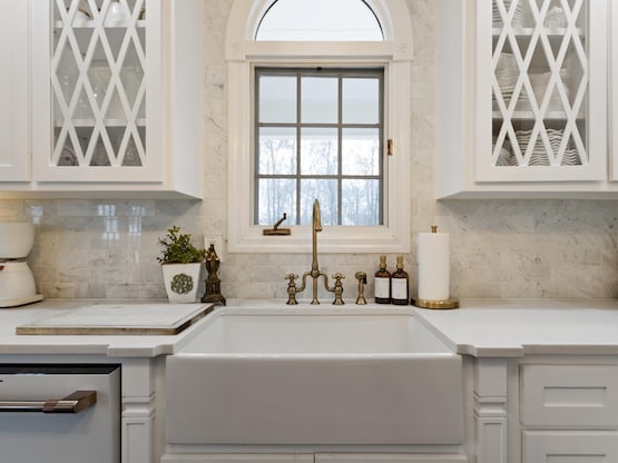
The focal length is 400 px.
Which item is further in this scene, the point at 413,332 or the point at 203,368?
the point at 413,332

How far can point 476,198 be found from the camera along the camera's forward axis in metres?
1.72

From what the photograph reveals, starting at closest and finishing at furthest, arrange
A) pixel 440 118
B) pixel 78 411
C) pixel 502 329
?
pixel 78 411 → pixel 502 329 → pixel 440 118

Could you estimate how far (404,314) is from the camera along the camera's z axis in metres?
1.58

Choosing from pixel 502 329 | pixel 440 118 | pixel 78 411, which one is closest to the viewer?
pixel 78 411

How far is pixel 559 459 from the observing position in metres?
1.04

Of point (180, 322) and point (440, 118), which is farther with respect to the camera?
point (440, 118)

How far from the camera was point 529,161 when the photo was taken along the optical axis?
56.2 inches

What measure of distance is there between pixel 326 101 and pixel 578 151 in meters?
1.07

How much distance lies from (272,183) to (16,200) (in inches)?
45.0

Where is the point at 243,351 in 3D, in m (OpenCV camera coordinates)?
(-0.26, 0.48, 1.61)

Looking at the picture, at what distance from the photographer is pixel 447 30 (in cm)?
162

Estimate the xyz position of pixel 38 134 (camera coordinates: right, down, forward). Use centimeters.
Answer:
(-96, -34, 143)

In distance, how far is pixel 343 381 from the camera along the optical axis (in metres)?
1.03

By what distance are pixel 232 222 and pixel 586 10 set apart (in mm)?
1595

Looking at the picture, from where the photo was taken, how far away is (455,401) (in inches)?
40.4

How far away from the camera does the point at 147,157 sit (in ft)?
4.68

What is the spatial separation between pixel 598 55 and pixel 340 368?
4.68ft

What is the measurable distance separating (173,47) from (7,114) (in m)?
0.63

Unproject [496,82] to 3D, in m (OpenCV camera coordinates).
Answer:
(0.68, -0.54, 1.43)

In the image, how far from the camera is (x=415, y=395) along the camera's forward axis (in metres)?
1.03

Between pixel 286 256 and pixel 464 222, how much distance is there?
2.70 ft

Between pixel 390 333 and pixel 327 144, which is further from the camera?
pixel 327 144
